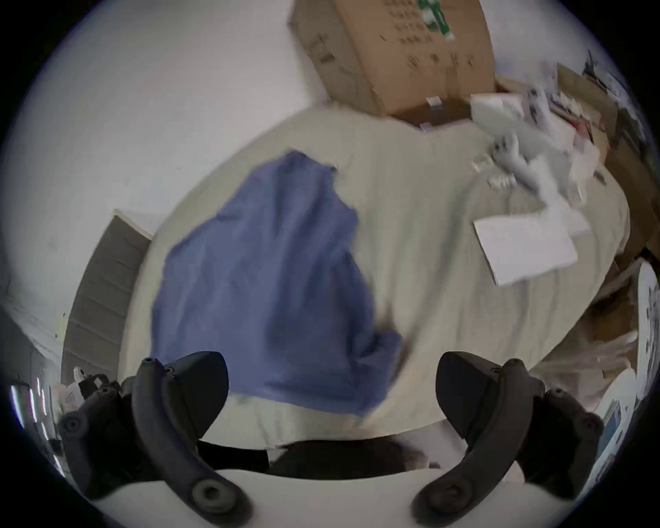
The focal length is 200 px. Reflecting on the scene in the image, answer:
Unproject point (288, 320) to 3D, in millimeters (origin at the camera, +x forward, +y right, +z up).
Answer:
(245, -54, -73)

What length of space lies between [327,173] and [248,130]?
2.664 ft

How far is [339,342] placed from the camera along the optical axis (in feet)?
0.676

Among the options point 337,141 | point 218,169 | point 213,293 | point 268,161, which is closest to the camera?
point 213,293

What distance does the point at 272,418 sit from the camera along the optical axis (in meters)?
0.191

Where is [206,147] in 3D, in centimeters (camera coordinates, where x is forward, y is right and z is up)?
(80.3, -67.6, 63.5)

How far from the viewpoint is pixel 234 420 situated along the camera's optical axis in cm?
20.4

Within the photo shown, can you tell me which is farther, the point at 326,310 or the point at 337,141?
the point at 337,141

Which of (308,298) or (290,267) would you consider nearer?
(308,298)

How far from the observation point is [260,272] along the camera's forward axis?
30.8 centimetres

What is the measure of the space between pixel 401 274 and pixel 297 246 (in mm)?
160

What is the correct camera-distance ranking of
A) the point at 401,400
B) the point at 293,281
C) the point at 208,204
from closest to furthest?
the point at 401,400 → the point at 293,281 → the point at 208,204

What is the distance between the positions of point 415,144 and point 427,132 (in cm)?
6.6

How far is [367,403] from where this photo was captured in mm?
162

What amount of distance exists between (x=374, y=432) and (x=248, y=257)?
0.329 m

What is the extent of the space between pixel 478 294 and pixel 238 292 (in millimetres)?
345

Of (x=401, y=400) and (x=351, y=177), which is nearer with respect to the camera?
(x=401, y=400)

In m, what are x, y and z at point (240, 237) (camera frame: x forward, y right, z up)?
(0.381, -0.188, 0.057)

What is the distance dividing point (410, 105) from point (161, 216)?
4.970 feet

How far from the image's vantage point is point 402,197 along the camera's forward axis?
269 mm

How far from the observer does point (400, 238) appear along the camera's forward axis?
239 mm

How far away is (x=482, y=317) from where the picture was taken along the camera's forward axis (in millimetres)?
156

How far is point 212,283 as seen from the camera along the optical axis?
35.0 centimetres
